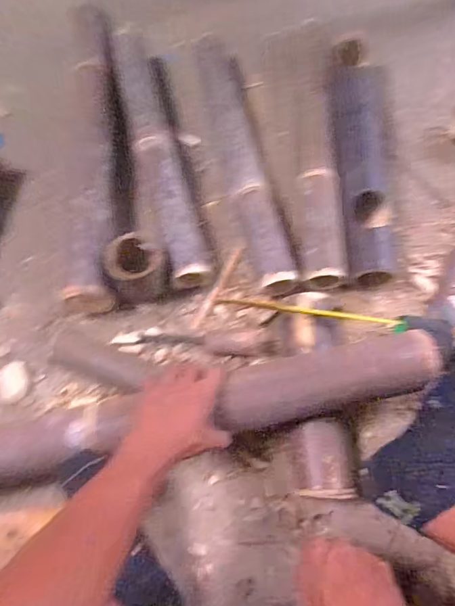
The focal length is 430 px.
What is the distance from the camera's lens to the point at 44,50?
109.2cm

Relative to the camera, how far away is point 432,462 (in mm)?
524

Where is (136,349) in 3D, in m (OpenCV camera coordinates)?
(-0.143, 0.073, 0.675)

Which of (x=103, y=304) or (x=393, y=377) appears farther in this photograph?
(x=103, y=304)

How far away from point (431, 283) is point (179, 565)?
22.06 inches

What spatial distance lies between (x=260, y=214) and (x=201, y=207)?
0.439ft

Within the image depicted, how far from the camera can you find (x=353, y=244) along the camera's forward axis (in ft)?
2.199

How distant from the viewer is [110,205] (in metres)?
0.742

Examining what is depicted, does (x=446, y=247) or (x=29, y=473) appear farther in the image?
(x=446, y=247)

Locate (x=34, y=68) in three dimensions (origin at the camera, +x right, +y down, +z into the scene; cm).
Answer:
(-48.5, -59.1, 108.6)

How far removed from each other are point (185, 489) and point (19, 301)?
1.322 feet

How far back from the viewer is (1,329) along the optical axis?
2.300ft

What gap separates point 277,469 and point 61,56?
1130mm

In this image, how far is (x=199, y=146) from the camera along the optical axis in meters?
0.811

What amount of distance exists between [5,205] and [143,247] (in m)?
0.309

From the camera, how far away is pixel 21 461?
0.565 meters

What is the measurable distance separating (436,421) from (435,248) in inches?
12.13

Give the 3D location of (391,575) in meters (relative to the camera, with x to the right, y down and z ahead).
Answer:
(0.158, 0.264, 0.417)

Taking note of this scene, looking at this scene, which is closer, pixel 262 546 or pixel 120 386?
pixel 262 546

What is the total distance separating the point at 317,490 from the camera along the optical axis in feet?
1.784

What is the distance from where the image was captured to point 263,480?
1.966ft
